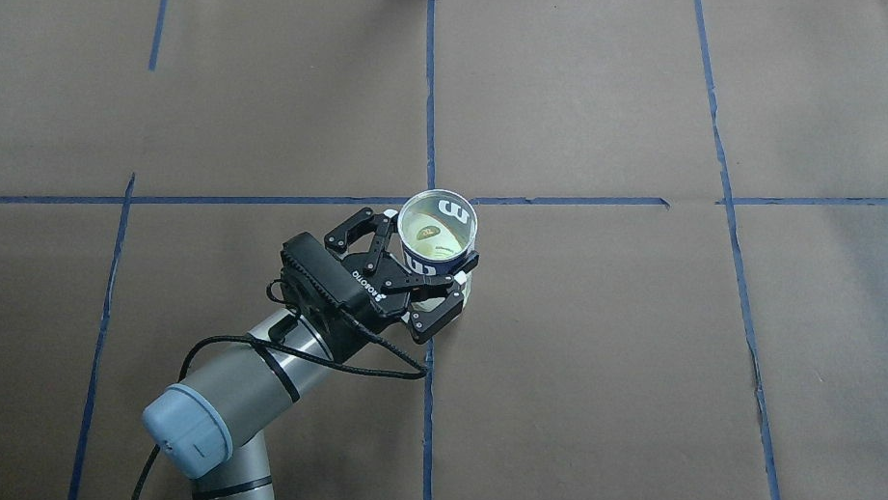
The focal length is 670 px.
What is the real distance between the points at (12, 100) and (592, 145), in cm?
81.1
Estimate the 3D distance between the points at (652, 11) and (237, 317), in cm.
74.9
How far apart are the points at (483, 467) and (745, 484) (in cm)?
30.2
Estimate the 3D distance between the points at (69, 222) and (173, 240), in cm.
14.4
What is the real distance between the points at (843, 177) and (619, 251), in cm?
33.2
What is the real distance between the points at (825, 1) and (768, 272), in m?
0.47
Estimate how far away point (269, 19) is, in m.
1.00
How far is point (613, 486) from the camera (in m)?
0.77
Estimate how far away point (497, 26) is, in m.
1.00
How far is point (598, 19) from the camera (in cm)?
101.2
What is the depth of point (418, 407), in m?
0.80
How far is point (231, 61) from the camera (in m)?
0.97
